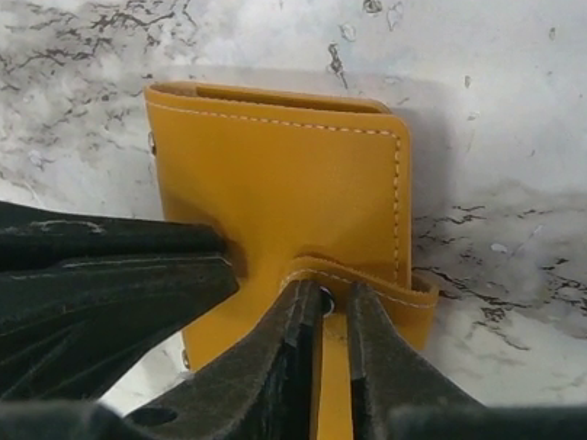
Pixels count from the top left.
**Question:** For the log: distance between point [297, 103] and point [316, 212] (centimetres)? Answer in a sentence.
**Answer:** In the real scene, point [297, 103] and point [316, 212] are separated by 2.8 centimetres, point to point.

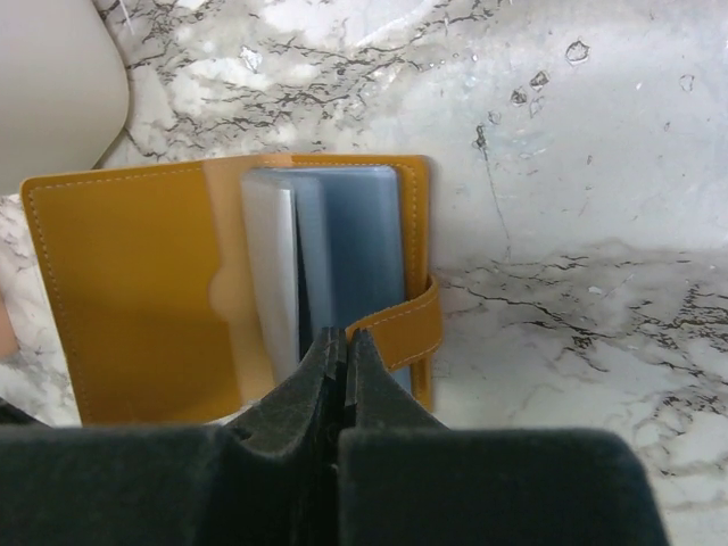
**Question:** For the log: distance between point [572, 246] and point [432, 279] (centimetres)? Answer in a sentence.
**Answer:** In the real scene, point [572, 246] and point [432, 279] are separated by 4.8 centimetres, point to point.

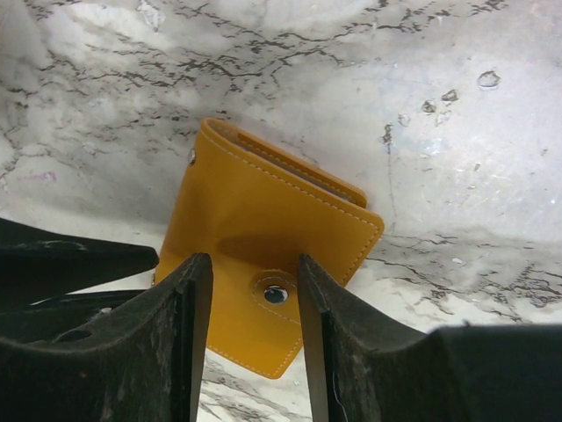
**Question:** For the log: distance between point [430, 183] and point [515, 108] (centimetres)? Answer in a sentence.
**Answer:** In the real scene, point [430, 183] and point [515, 108] are separated by 3.6 centimetres, point to point.

